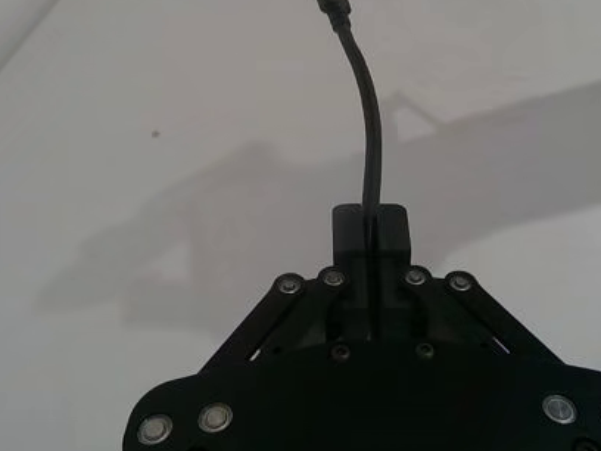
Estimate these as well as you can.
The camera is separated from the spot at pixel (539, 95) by 0.28m.
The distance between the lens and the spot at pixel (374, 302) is 0.15m.
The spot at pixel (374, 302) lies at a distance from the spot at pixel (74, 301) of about 0.23m.
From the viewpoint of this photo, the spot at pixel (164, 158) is 0.37m away.
